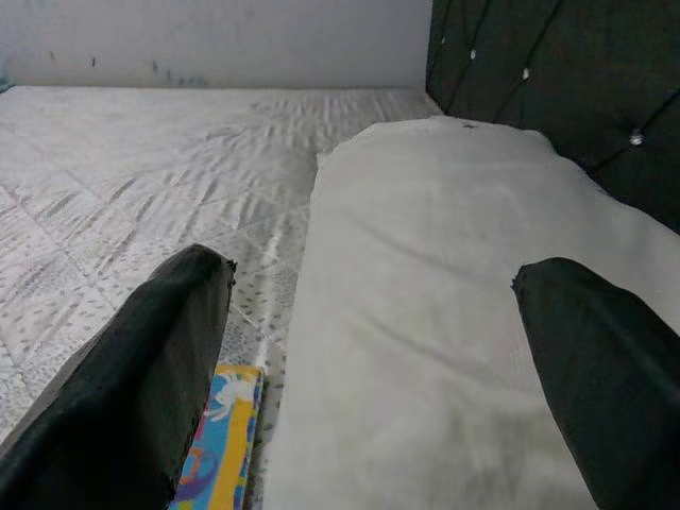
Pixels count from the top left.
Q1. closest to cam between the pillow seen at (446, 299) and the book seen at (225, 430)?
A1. pillow

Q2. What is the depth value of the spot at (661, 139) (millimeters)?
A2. 408

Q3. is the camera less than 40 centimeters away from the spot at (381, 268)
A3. yes

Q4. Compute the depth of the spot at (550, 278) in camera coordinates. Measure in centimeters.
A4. 8.9

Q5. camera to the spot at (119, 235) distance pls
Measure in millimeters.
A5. 602

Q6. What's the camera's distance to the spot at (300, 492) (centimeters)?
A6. 21.7

